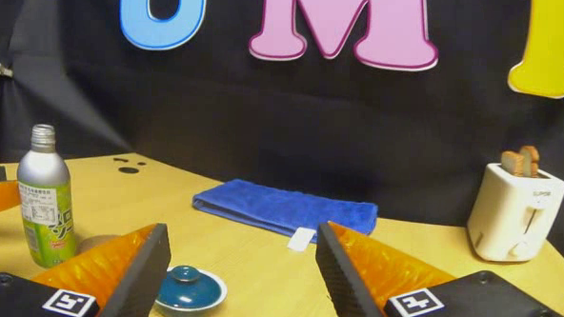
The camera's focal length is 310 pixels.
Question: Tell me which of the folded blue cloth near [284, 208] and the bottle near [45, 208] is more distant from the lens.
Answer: the folded blue cloth

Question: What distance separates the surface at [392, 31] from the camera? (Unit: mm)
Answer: 472 mm

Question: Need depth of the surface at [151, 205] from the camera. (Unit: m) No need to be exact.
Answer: 0.57 m

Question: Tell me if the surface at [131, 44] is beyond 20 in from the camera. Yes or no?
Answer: yes

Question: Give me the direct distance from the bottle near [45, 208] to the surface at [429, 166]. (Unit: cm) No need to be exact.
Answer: 61 cm

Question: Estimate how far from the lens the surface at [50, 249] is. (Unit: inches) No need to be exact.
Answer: 10 in

